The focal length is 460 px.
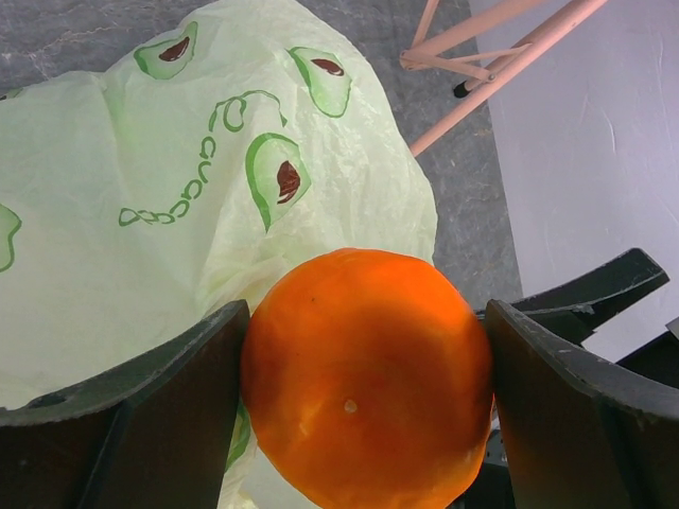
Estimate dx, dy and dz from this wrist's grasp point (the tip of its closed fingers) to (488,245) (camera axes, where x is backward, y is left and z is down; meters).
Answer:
(-0.523, -0.213, -0.032)

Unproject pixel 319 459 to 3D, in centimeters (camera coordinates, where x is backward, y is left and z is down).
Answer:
(-11.3, 0.5, 5.0)

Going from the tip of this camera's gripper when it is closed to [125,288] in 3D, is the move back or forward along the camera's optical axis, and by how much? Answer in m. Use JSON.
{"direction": "forward", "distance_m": 0.058}

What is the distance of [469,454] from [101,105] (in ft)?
0.742

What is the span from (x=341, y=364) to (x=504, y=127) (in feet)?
2.442

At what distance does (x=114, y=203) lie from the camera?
0.212 metres

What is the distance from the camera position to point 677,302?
614 millimetres

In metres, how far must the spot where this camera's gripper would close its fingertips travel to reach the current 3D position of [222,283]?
0.080

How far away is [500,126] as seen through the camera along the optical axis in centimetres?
76.4

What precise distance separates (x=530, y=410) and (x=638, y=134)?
0.677 m

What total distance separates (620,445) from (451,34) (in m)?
0.508

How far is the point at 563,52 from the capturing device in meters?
0.680

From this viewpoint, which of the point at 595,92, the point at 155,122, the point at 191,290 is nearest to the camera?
the point at 191,290

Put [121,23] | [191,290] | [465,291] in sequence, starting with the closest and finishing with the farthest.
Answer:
1. [191,290]
2. [121,23]
3. [465,291]

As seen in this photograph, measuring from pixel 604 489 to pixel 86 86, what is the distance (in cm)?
26.8

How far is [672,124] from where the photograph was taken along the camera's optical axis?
593 mm

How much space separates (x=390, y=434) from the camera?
11.1 cm

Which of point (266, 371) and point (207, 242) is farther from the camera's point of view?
point (207, 242)

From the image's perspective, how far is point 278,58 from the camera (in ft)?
0.779

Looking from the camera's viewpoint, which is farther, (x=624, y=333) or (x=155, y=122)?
(x=624, y=333)

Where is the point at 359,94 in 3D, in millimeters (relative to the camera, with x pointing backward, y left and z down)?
(-267, -12, -93)

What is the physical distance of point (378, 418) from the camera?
11.2cm

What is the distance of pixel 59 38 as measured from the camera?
0.308 meters

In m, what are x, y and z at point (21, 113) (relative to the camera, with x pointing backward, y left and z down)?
(-0.225, 0.148, -0.066)

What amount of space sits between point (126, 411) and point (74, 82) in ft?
0.758

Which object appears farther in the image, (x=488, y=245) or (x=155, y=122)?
(x=488, y=245)

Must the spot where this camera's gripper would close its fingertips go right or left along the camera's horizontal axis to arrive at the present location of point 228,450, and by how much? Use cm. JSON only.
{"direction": "left", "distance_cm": 4.0}
